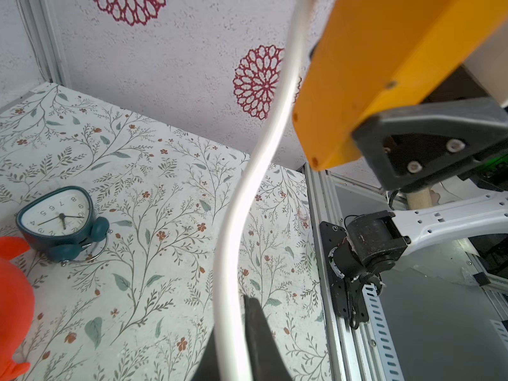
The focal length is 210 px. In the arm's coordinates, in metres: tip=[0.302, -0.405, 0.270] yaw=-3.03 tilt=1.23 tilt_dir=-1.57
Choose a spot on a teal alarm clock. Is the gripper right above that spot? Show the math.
Teal alarm clock: at (61, 221)
Where the gripper would land: (187, 369)
Offset right in the image ≈ -0.201 m
Offset up in the image ≈ 0.141 m
Image right, in the arm's axes = (cos(yaw), sin(yaw)) = (cos(-3.03), sin(-3.03)) = (-0.994, -0.111)
Image up, in the arm's axes = (-sin(yaw), cos(yaw)) = (0.111, -0.994)
Move = offset right × image right + offset up × image up = -0.201 × (-0.994, -0.111) + 0.141 × (0.111, -0.994) = (0.215, -0.118) m
Goal = tip + move = (0.302, -0.405) + (0.215, -0.118) = (0.517, -0.523) m
Distance to move = √(0.215² + (-0.118)²) = 0.245 m
Lined up (within 0.02 m)? 0.245 ≥ 0.02, so no
